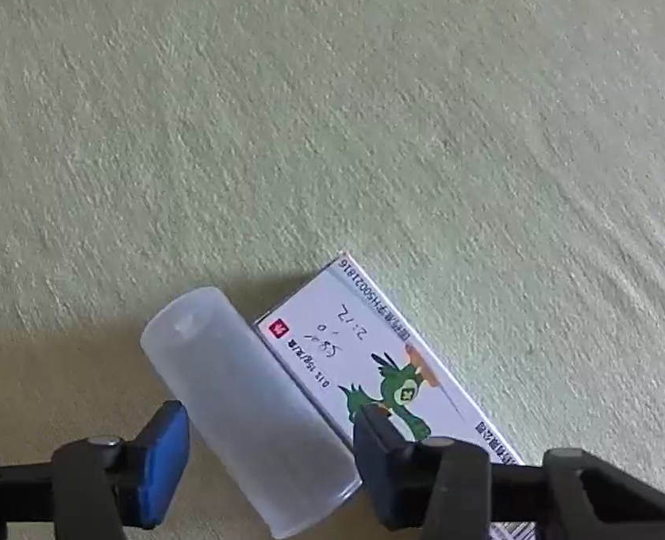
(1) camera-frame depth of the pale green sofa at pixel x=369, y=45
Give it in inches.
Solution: 9.8 in
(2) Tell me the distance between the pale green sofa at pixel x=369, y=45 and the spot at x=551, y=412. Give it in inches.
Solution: 6.8 in
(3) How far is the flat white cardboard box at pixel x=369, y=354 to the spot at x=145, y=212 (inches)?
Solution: 4.1 in
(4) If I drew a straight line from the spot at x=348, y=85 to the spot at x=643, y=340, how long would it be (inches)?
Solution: 6.6 in
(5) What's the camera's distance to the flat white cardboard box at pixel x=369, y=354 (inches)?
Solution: 7.3 in
